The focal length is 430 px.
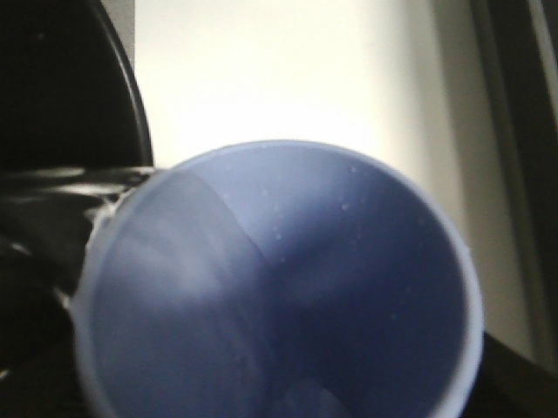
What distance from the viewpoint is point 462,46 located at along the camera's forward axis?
32.7cm

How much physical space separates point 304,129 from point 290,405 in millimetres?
249

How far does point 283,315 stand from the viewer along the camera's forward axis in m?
0.15

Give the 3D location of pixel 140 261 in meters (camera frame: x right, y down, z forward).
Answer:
(-0.034, 0.015, 0.103)

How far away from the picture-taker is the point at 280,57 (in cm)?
37.6

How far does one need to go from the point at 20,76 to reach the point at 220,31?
245 mm

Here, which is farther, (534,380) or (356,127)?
(356,127)

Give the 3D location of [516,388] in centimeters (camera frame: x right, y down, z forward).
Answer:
(3.6, 2.9, 6.7)

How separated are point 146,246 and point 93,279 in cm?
2.0

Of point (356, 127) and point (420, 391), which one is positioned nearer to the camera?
point (420, 391)

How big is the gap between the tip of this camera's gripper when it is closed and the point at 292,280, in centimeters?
2.7

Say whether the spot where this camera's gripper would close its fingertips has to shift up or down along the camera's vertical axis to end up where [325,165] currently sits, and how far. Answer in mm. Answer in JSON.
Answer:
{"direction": "up", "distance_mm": 41}

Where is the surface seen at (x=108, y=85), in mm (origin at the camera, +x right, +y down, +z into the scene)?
(-73, -48, 180)

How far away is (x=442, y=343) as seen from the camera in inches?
3.39

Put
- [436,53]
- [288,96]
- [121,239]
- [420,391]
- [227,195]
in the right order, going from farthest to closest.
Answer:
[288,96] > [436,53] > [227,195] > [121,239] > [420,391]

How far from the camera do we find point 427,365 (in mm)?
76

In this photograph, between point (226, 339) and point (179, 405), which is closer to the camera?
point (179, 405)

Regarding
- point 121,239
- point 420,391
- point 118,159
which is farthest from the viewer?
point 118,159

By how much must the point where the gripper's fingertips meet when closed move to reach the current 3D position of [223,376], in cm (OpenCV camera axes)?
(-1.8, 2.0, 0.7)

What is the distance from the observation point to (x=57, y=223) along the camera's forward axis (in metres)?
0.21

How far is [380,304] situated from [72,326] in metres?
0.08

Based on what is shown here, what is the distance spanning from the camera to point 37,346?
0.666ft

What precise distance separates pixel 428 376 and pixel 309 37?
34.2 centimetres

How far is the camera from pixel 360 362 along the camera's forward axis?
92 millimetres

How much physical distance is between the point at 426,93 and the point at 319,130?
0.09m

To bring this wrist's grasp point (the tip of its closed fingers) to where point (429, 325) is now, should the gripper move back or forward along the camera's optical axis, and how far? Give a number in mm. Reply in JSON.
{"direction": "back", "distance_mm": 23}

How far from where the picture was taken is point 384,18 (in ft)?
1.15
